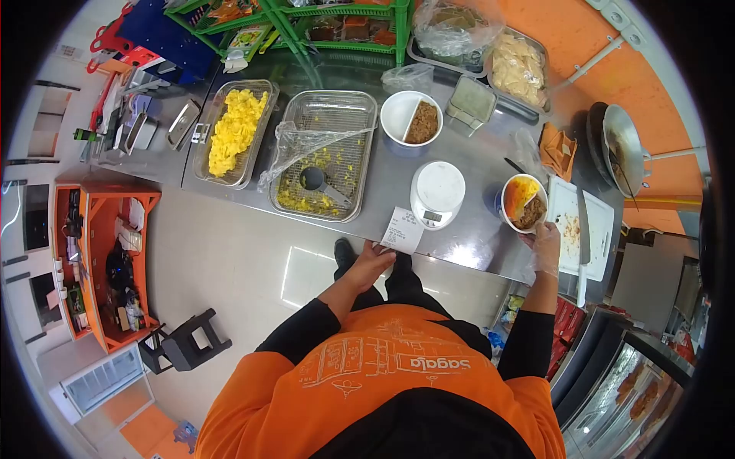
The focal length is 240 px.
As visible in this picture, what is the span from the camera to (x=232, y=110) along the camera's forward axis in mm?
503

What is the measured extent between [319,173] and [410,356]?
1.287 ft

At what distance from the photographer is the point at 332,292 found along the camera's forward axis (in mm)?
500

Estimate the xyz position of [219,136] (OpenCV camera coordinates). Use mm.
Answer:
(-381, -283, 514)

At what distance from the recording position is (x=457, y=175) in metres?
0.462

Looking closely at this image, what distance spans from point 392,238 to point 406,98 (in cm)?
31.8

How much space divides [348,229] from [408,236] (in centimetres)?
14.2

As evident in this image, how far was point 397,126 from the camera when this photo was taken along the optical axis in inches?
18.20

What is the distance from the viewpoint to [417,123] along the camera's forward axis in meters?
0.437

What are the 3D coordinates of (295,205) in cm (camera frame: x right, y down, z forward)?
(-14.6, -8.0, 52.5)

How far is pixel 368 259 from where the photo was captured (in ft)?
1.719

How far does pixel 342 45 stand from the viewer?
0.442 m

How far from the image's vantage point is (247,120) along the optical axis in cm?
50.8

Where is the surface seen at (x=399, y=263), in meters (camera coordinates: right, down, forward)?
(0.213, 0.125, 1.228)

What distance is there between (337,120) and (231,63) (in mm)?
410

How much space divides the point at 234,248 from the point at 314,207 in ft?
3.753

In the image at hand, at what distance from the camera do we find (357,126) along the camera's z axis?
504 millimetres

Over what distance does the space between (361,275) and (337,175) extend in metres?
0.232
